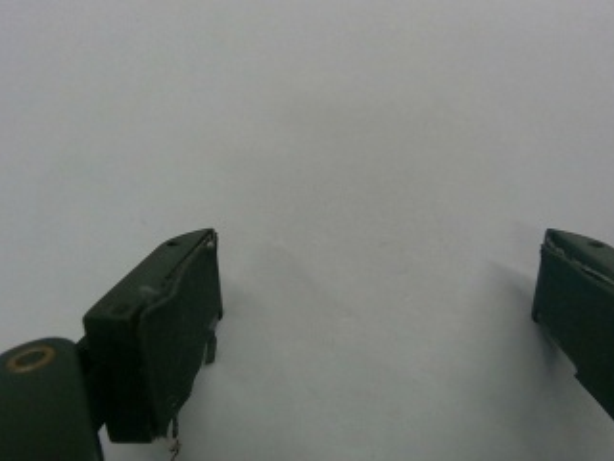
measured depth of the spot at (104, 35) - 16.6 centimetres
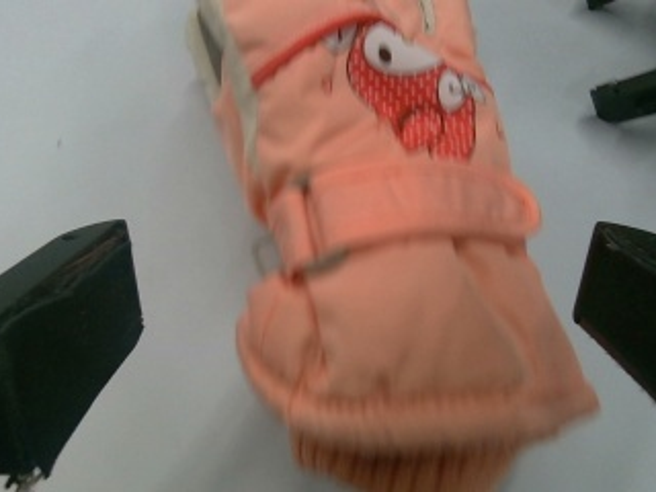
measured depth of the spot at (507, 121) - 23.5 centimetres
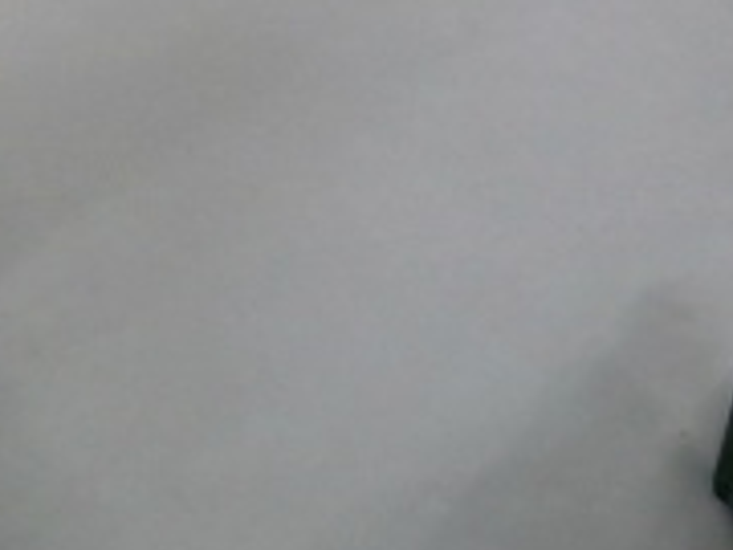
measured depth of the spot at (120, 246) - 10.6 centimetres
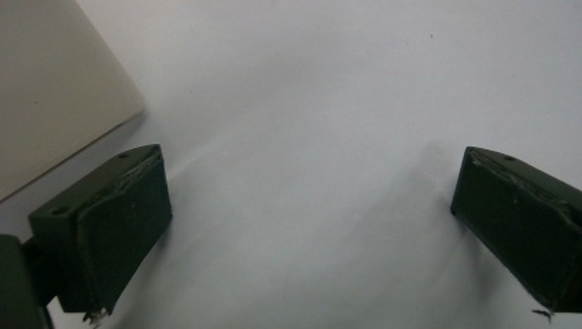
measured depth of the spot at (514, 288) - 8.6 centimetres
